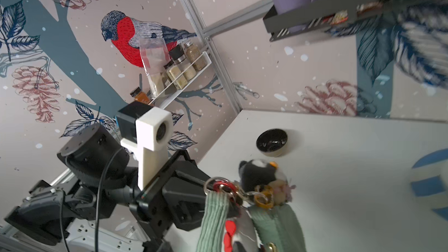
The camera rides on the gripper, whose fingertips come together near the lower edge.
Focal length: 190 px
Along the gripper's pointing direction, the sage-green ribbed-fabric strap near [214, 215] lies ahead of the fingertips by 4.8 cm.
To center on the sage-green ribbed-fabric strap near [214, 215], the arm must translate right.
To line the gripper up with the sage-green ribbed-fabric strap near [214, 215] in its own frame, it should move 1.1 cm right and 2.6 cm down.
